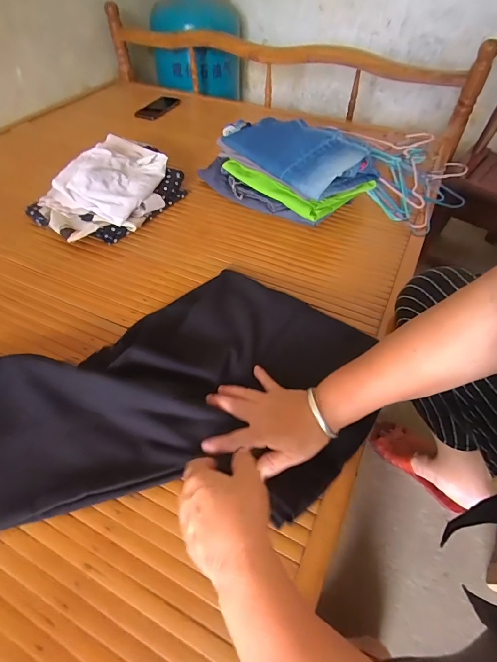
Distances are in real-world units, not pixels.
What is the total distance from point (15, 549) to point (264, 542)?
0.946 feet

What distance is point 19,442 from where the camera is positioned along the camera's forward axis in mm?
429

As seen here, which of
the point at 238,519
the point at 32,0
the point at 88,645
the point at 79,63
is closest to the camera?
the point at 238,519

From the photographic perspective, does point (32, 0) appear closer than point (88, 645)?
No

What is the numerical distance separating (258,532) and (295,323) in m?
0.305

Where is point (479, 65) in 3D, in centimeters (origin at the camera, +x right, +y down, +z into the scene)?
(57.4, -66.0, 85.3)

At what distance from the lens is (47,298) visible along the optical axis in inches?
23.31

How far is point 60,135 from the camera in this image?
0.990 meters

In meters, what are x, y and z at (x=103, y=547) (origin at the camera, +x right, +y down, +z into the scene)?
(-0.150, 0.224, 0.372)

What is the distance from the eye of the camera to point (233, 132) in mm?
761

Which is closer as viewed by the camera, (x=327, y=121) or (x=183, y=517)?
(x=183, y=517)

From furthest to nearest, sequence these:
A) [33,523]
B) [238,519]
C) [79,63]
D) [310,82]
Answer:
[310,82] → [79,63] → [33,523] → [238,519]

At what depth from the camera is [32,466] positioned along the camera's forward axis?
1.352ft

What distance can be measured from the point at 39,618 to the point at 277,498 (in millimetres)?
246

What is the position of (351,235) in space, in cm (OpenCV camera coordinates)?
(20.9, -19.3, 70.5)

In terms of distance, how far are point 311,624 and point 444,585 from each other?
0.555 metres

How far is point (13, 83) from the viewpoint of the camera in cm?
102.2

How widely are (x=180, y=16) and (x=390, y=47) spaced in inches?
29.80

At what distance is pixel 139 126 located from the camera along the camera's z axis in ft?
3.406

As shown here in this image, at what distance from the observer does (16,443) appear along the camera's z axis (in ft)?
1.405

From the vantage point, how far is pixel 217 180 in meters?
0.780

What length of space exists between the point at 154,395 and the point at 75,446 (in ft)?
0.365
